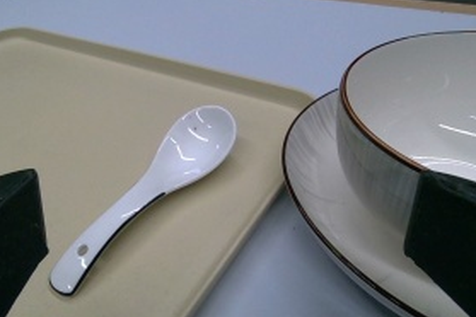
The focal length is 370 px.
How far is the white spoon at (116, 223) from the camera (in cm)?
20.6
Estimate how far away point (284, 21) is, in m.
0.391
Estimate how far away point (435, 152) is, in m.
0.183
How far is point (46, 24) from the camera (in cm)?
45.0
